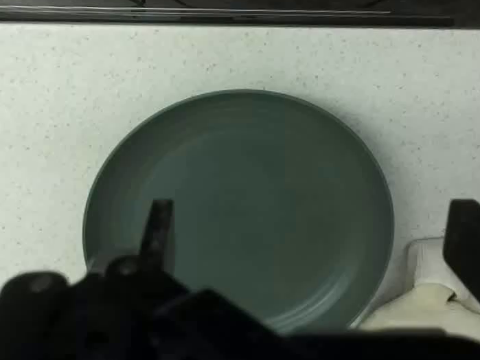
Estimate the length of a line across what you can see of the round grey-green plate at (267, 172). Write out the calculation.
True size ≈ 24.5 cm
Edge pixels: (113, 151), (389, 252)
Size in the image = √((389 − 113)² + (252 − 151)²) = 294 px
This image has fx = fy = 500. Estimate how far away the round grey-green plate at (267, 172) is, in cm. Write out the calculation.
Depth = focal length × true size / size in the image = 500 × 24.5 / 294 = 41.7 cm
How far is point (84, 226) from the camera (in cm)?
41.1
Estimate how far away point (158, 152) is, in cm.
41.3
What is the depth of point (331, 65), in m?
0.399
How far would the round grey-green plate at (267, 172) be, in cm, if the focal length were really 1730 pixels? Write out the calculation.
Depth = focal length × true size / size in the image = 1730 × 24.5 / 294 = 144.2 cm
